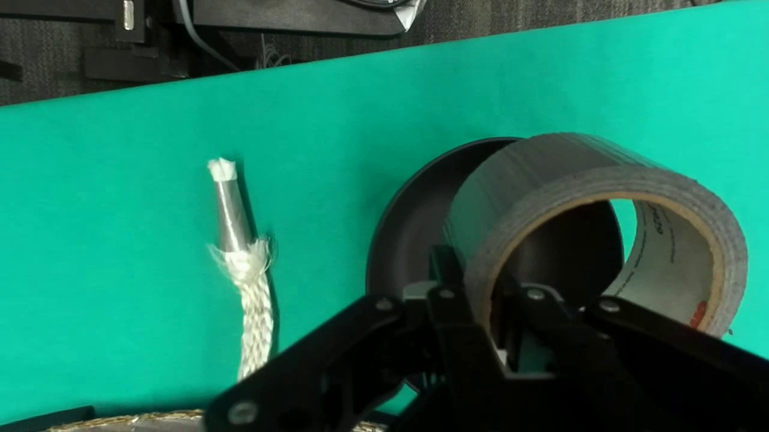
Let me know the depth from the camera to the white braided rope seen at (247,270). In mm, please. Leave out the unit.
301
